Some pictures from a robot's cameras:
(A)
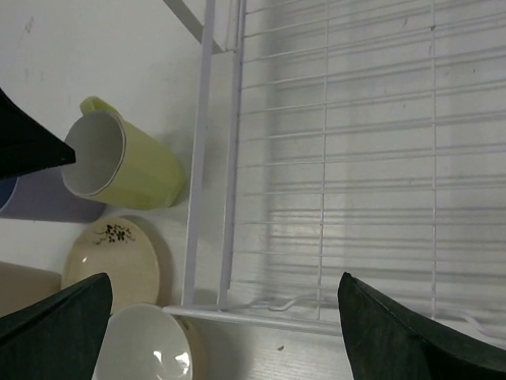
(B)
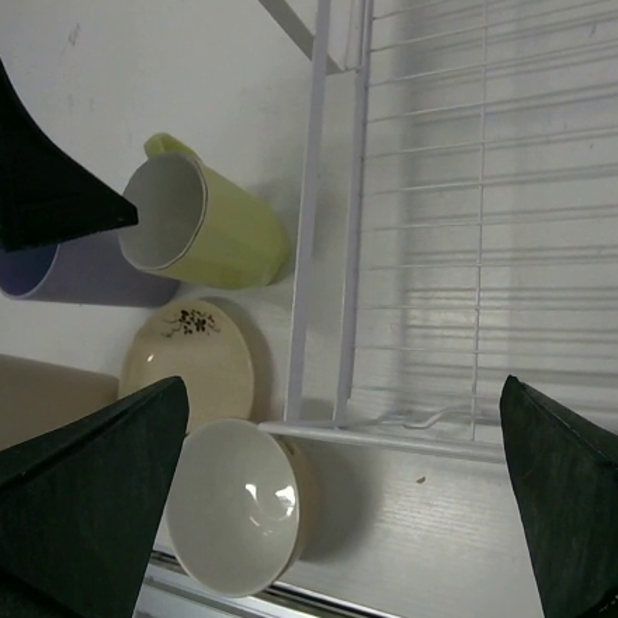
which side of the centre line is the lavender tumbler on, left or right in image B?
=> left
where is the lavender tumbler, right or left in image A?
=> left
